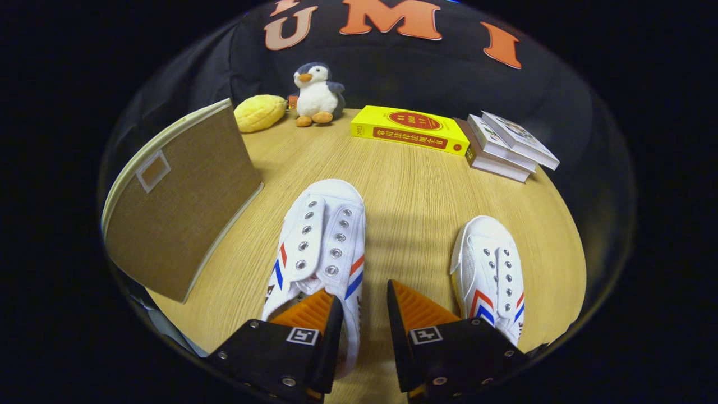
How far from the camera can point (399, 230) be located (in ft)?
0.73

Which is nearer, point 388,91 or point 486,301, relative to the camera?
point 486,301

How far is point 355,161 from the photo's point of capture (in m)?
0.32

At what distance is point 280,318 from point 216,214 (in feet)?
0.62

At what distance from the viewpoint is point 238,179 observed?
0.21 meters

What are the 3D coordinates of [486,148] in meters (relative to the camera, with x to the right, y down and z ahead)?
(0.254, -0.146, 0.304)

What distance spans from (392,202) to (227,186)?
23.1 centimetres

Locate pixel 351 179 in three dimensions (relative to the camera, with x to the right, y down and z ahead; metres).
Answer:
(-0.020, -0.054, 0.287)

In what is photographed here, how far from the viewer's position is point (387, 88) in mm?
510

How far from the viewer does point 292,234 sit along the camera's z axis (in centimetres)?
15.1

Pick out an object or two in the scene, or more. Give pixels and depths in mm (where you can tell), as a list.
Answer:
- brown fabric box (180,202)
- light wooden table (415,207): 248 mm

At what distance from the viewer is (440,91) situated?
455 mm

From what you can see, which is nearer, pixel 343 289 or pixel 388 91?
pixel 343 289

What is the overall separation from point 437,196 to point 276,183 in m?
0.26

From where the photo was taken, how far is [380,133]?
36.8 cm

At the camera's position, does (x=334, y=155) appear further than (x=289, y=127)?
No

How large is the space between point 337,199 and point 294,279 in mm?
100

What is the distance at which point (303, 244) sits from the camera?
14.0cm
